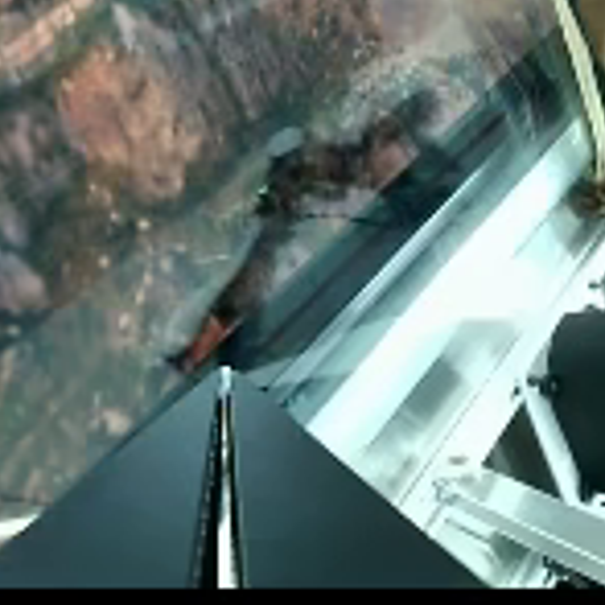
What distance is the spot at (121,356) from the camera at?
Maybe 0.465 m.
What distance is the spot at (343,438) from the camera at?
Maybe 0.596 m.
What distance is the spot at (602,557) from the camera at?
Maybe 0.531 m.
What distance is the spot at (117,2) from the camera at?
Maybe 0.468 m.
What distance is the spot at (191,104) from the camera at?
Maybe 0.506 m.
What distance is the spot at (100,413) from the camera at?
Maybe 0.454 m.
